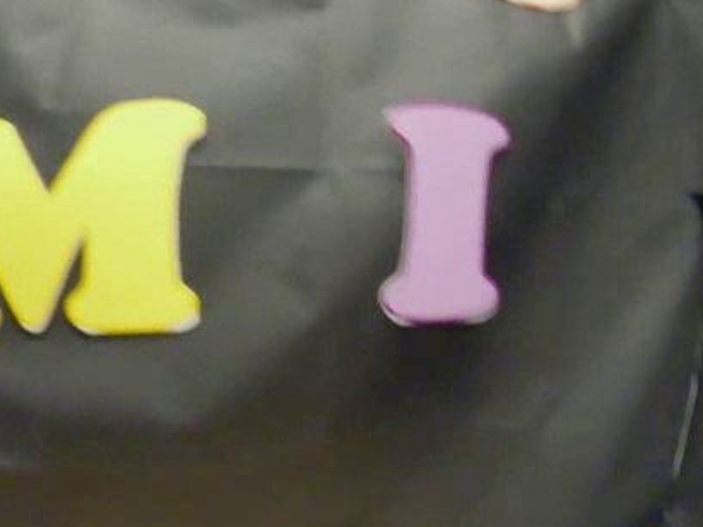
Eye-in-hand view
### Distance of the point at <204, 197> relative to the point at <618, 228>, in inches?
Roughly 22.4 inches.

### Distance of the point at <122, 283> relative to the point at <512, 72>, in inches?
Roughly 24.3 inches.

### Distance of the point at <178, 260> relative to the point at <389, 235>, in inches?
Roughly 9.9 inches.

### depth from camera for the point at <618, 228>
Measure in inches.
Roughly 29.5 inches.

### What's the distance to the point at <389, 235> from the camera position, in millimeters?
Roughly 672 millimeters.

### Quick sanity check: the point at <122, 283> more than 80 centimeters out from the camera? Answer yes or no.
No.

